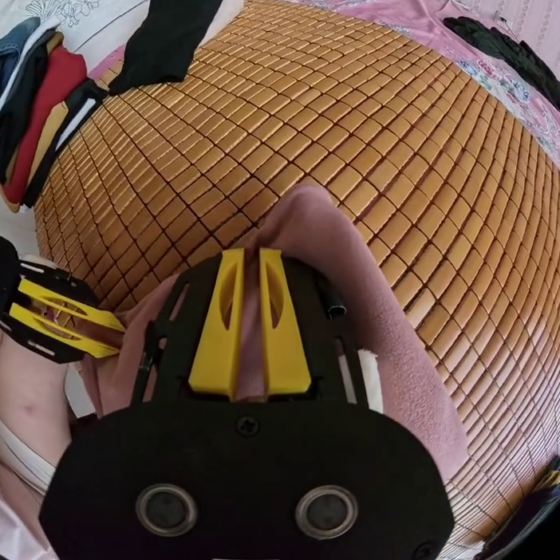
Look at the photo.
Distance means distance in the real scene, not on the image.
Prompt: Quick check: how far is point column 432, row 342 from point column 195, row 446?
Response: Around 30.8 centimeters.

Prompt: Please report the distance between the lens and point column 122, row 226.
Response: Close to 30.4 centimeters.

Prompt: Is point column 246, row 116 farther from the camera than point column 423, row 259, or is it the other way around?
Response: Probably point column 246, row 116.

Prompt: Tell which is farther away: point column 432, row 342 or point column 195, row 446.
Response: Point column 432, row 342 is the farther one.

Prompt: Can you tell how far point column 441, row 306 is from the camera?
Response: Approximately 25.9 centimeters.

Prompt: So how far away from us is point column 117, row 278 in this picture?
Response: Point column 117, row 278 sits about 29.4 centimeters away.

